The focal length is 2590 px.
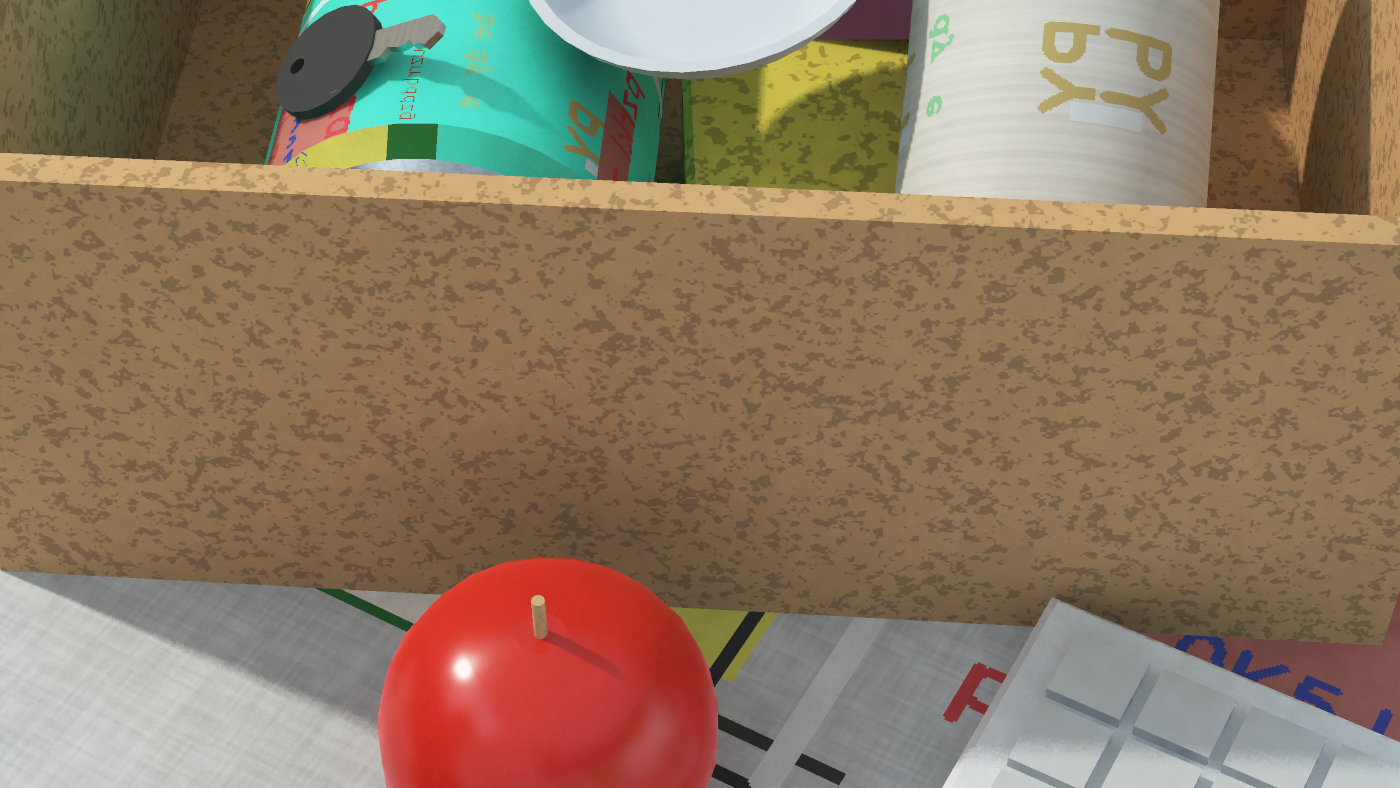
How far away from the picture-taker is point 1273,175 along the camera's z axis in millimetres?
645

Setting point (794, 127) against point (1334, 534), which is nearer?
point (1334, 534)

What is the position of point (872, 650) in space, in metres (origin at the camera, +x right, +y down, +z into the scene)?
(0.037, 0.055, 0.553)

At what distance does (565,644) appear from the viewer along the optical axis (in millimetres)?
480

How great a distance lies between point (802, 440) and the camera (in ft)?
1.70

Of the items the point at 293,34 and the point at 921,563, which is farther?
the point at 293,34

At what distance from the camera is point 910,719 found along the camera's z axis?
1.777 ft

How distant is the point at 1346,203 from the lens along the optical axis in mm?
579

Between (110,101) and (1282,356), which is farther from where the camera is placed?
(110,101)

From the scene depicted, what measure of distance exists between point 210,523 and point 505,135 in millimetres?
104

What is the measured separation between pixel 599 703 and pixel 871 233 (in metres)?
0.10

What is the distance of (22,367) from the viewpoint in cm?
51.7

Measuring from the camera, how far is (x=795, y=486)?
0.53m

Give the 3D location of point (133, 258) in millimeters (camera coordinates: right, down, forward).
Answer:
(-107, -26, 491)

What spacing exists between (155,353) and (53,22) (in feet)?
0.31

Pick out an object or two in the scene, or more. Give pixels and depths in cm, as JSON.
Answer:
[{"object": "key", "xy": [344, 57], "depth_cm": 54.6}]

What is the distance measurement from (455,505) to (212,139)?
6.39 inches

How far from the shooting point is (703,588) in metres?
0.56
